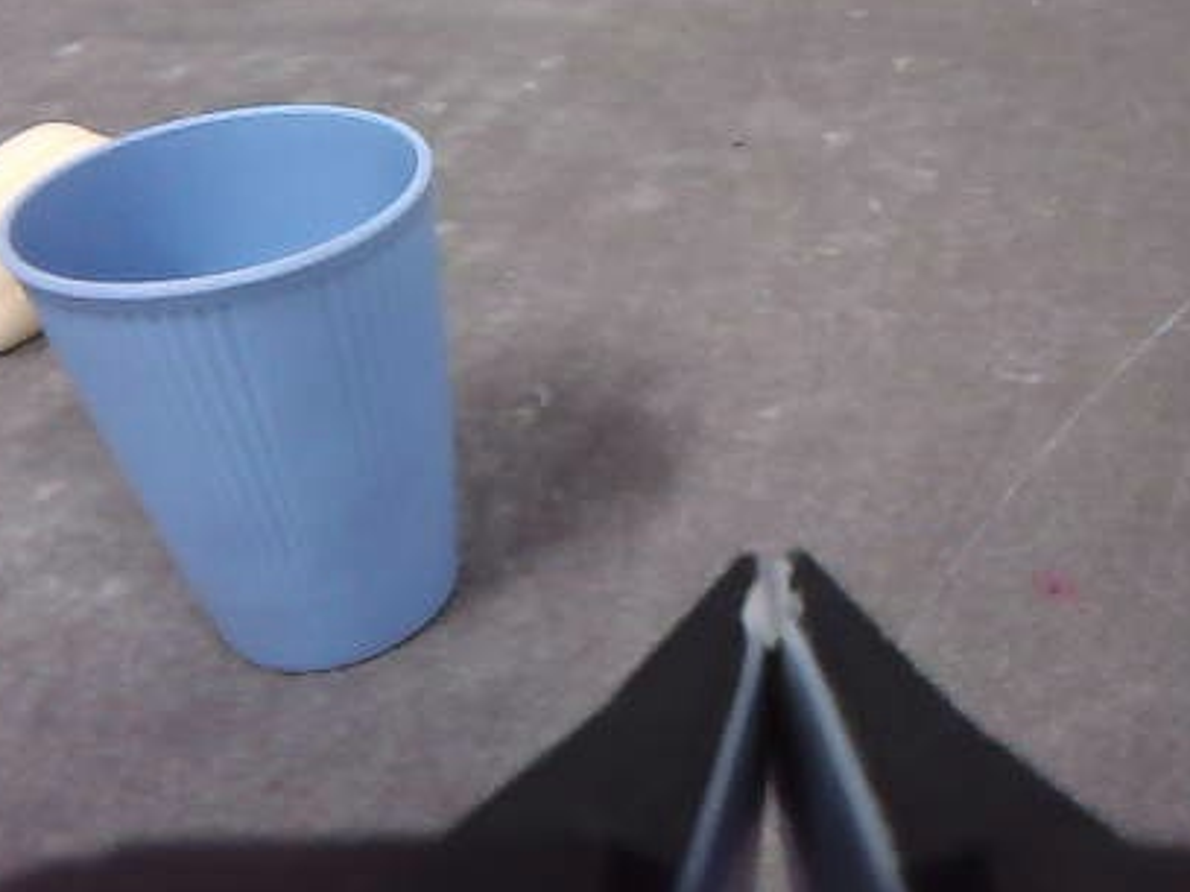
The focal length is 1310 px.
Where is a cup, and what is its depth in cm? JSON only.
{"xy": [255, 390], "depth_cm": 24.3}
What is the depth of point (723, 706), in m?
0.096
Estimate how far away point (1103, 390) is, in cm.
36.4
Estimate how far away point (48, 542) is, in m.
0.339
